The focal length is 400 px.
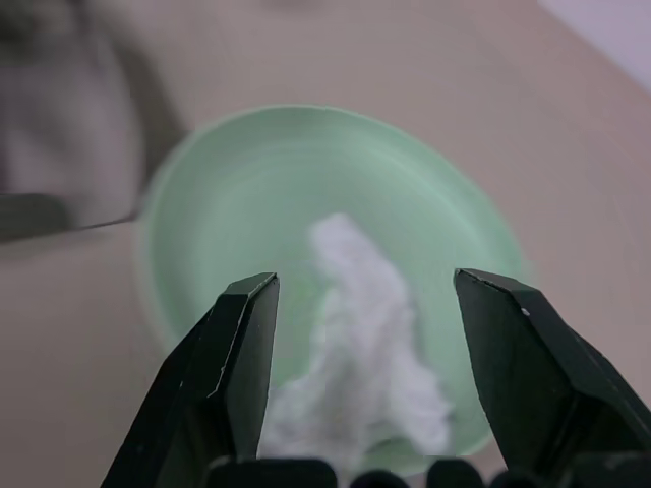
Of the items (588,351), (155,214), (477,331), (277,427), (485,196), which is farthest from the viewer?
(485,196)

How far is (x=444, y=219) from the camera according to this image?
249 millimetres

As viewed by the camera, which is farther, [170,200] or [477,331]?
[170,200]

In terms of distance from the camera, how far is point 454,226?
0.248m

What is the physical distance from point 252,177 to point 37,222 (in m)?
0.100

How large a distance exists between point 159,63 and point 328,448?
242mm

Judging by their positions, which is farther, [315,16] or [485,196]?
[315,16]

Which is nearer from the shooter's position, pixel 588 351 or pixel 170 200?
pixel 588 351

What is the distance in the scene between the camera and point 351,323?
19.2cm

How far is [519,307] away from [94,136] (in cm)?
21.4

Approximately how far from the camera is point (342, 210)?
0.228 m

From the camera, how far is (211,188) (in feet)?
0.663

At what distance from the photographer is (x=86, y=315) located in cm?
16.0

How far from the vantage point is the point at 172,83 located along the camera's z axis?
0.245 meters

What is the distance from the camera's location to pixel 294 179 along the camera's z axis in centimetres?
22.2

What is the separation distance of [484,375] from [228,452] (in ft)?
0.180

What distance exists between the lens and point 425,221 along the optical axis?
0.245 m

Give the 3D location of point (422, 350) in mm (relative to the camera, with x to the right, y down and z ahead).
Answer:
(50, 52, 195)

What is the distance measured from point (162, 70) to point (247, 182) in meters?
0.106

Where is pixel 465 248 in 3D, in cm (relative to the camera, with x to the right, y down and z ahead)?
(8.7, 0.3, 24.1)

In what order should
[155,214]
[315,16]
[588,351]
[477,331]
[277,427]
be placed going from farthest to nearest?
1. [315,16]
2. [155,214]
3. [277,427]
4. [477,331]
5. [588,351]

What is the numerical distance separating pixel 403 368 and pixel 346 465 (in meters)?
0.051

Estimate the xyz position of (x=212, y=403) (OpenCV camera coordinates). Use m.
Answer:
(-0.017, 0.024, 0.061)
